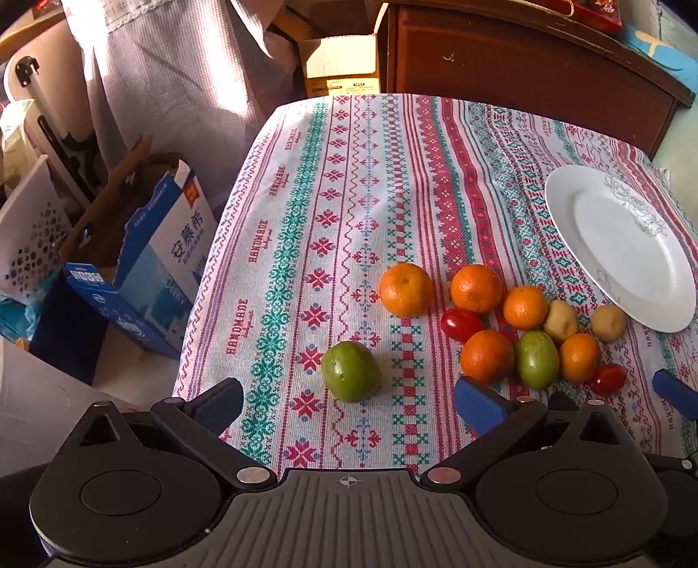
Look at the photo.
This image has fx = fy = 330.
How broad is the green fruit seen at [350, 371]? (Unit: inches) 1.1 inches
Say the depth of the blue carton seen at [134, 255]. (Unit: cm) 35.6 centimeters
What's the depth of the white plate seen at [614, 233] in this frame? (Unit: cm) 23.8 centimeters
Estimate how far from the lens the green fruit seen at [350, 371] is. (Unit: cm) 15.9 centimeters
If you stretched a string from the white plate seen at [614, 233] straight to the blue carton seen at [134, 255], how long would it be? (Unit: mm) 555 millimeters
